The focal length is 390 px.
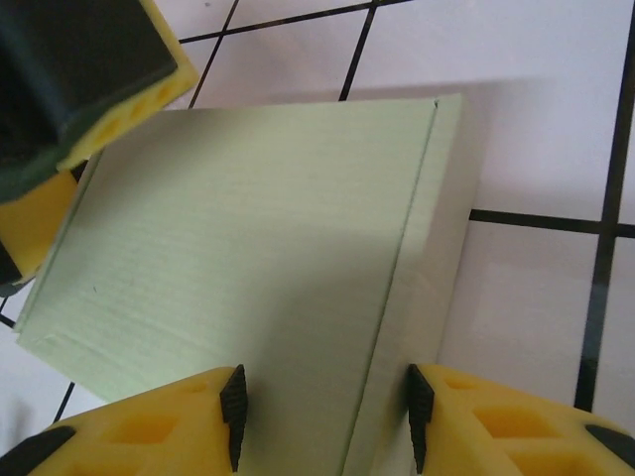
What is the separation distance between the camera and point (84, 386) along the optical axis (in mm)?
122

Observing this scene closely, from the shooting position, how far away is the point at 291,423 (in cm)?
8.7

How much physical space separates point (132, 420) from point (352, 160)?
0.076 metres

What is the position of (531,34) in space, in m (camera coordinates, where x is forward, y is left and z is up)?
(0.139, -0.077, 0.075)

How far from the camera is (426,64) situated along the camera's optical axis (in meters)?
0.156

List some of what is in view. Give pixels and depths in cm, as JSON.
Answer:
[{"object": "box", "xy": [248, 238], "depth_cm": 11.0}]

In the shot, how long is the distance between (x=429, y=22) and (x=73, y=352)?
18.5cm

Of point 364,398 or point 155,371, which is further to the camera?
point 155,371

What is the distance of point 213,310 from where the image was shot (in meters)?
0.108

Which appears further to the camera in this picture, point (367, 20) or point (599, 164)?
point (367, 20)

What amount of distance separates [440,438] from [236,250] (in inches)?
2.72

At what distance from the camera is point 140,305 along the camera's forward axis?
0.401ft

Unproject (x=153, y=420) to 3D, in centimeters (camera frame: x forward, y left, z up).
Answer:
(7.0, 3.0, -3.2)

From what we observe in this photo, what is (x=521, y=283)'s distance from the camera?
4.46 inches

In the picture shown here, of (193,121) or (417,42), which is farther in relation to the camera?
(417,42)

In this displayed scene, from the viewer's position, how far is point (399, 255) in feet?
0.291

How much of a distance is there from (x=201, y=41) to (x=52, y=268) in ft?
0.547

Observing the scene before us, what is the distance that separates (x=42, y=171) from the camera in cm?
8.2
